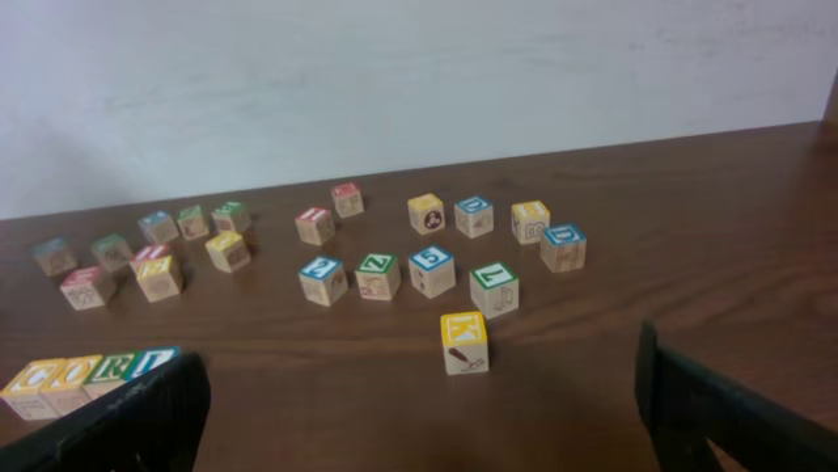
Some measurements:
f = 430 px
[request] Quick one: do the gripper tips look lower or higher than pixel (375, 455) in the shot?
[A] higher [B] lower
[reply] A
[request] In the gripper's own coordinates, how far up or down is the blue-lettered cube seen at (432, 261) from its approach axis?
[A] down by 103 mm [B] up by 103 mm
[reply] A
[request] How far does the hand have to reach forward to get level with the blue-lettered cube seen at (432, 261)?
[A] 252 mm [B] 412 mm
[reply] A
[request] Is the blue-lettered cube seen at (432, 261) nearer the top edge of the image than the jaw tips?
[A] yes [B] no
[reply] A
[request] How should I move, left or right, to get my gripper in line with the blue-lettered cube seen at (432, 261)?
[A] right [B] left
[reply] A
